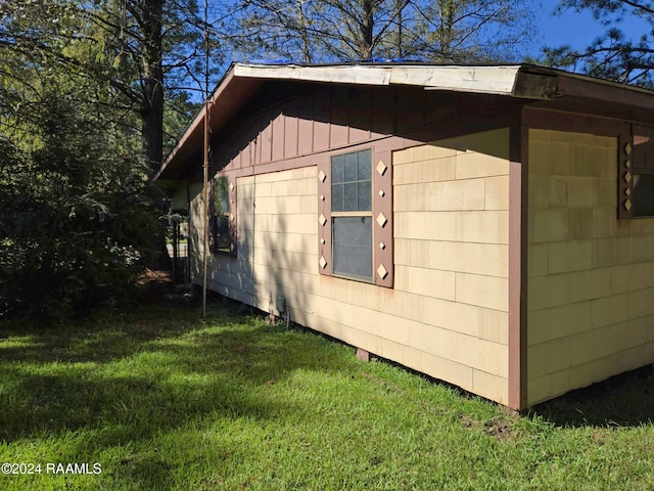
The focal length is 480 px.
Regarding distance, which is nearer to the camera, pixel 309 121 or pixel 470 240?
pixel 470 240

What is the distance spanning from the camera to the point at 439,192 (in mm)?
4105

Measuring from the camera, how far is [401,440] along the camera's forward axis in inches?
129

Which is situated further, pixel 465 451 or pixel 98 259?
pixel 98 259

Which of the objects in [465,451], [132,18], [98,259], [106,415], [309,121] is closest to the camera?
[465,451]

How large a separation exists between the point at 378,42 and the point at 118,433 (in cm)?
1132

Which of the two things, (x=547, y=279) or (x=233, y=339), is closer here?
(x=547, y=279)

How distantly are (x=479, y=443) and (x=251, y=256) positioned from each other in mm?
4845

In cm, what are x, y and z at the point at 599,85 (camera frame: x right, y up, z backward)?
(182, 107, -322)

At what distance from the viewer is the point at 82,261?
7.39 metres

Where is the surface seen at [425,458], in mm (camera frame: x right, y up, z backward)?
(620, -1340, -3039)

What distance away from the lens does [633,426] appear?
347 centimetres

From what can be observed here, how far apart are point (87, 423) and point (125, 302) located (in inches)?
184

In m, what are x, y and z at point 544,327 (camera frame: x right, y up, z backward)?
(1.62, -0.61, -3.60)

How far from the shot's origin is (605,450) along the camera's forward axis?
3.11 meters

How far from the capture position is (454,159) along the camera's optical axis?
395cm

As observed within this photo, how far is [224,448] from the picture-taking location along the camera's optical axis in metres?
3.19

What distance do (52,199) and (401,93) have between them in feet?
17.8

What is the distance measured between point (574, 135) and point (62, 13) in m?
7.45

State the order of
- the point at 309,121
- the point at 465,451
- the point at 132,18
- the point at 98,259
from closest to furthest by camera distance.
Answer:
the point at 465,451 < the point at 309,121 < the point at 98,259 < the point at 132,18

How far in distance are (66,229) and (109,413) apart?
4650 mm

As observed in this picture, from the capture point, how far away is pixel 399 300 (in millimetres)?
4582

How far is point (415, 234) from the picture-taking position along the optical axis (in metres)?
4.38
